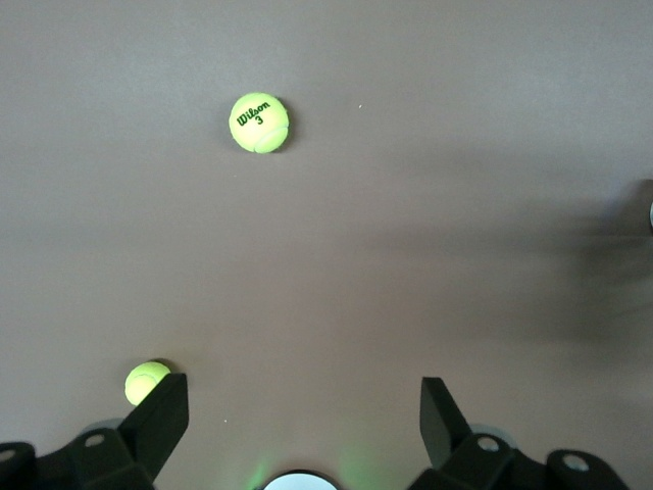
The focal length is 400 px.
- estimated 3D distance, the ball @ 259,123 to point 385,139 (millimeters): 161
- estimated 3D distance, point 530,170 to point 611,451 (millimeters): 500
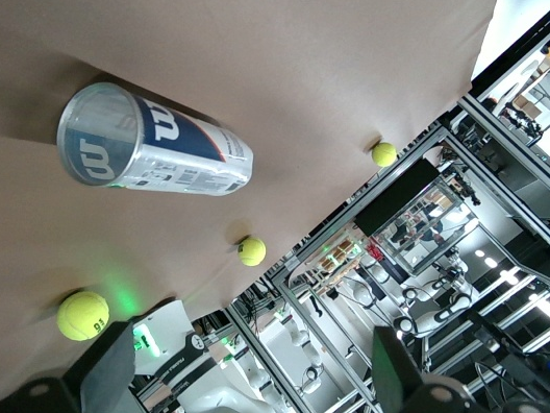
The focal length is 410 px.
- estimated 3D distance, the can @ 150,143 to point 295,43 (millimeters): 223
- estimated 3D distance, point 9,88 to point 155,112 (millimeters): 95
